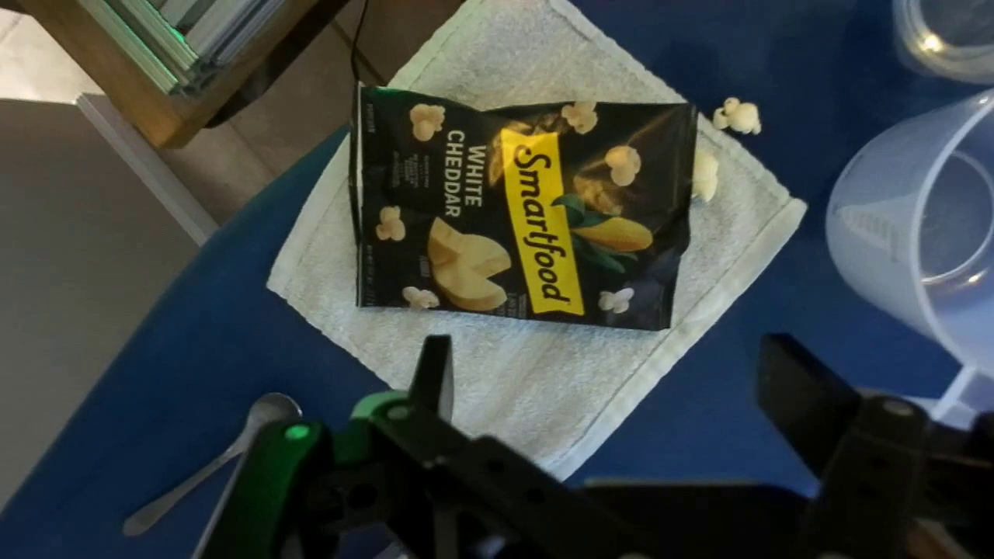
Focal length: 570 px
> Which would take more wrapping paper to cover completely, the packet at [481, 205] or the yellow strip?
The packet.
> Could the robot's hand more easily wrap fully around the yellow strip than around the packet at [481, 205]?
Yes.
